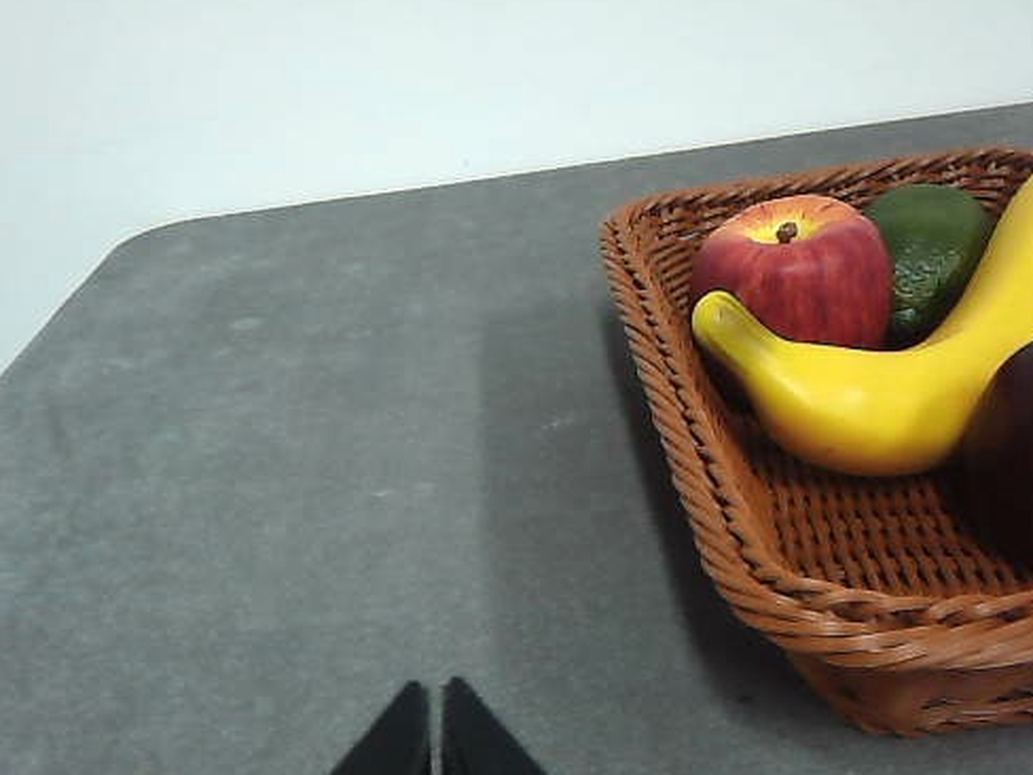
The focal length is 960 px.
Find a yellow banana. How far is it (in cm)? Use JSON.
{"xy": [852, 411], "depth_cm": 28.8}
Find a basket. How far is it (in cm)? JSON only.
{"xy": [913, 625], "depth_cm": 19.8}
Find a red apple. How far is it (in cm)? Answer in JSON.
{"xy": [805, 259], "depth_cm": 32.1}
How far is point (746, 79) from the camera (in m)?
0.662
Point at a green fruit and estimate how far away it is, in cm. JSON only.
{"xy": [936, 227], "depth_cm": 35.8}
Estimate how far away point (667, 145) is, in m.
0.685
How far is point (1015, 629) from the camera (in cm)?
19.4
